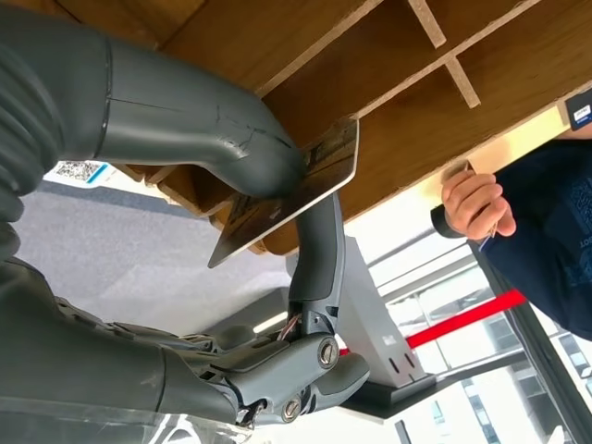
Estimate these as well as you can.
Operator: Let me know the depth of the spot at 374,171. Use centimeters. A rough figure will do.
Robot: 14 cm
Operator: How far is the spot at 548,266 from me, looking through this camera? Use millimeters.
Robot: 626 mm
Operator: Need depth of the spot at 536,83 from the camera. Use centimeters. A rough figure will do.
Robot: 12 cm
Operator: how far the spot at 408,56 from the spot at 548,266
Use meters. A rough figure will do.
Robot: 0.64 m
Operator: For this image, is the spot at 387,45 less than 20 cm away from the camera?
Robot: Yes
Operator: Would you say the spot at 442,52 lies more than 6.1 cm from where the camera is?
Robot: Yes
